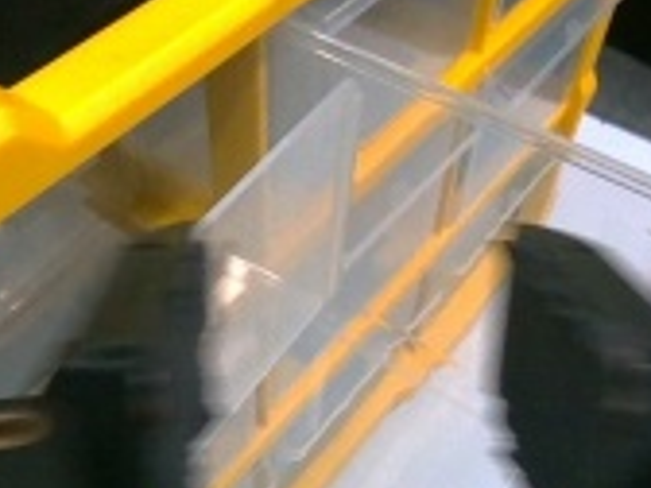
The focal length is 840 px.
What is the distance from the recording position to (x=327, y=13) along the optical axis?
189mm

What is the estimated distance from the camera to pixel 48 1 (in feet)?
0.522

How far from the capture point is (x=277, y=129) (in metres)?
0.200

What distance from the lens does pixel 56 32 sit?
153 mm

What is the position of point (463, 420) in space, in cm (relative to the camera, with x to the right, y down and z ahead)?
(7.2, 9.3, 44.7)

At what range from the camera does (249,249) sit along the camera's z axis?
0.167 metres

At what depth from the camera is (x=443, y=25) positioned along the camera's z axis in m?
0.273

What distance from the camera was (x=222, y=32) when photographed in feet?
0.516

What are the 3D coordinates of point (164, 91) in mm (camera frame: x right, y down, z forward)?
(-29, -28, 151)

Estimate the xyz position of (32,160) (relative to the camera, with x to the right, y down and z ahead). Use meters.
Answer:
(-0.047, -0.013, 0.131)

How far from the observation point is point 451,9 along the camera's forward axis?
0.272 metres

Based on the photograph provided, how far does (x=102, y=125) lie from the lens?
141mm
